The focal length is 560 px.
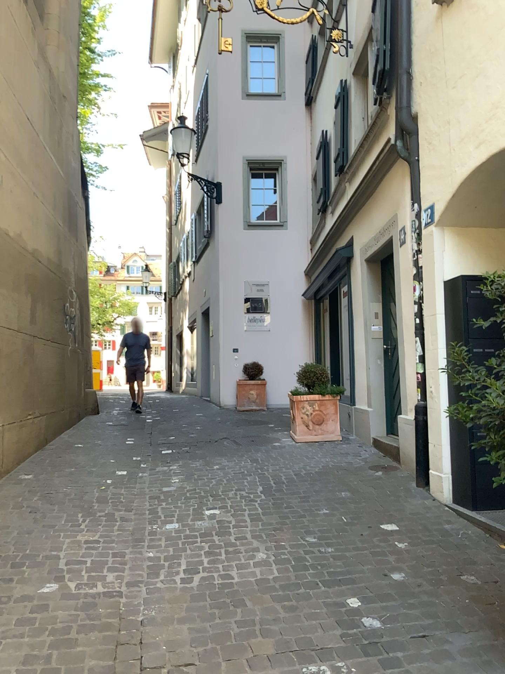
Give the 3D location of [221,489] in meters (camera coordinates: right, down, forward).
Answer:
(-0.27, 1.29, 4.73)

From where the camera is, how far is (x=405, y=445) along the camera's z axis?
497 cm

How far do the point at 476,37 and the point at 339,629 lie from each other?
3688 millimetres

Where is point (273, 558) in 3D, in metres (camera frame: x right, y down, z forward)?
(0.12, 1.30, 3.30)

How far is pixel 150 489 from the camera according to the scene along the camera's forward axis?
477cm

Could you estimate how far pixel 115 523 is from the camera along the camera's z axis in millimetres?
3926

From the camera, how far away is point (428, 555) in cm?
329

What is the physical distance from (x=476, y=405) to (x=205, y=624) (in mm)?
1564

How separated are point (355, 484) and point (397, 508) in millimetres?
633

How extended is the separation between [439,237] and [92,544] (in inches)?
132

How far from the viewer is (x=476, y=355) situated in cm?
219

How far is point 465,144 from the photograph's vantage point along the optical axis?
3.90 m

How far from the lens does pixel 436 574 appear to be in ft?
9.98

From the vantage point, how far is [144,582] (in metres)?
3.02

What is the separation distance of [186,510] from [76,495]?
102cm

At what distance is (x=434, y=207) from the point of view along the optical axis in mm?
4328

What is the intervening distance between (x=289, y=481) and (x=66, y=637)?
8.72 ft

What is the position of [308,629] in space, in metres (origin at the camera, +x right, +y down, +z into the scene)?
(0.24, 1.31, 2.52)
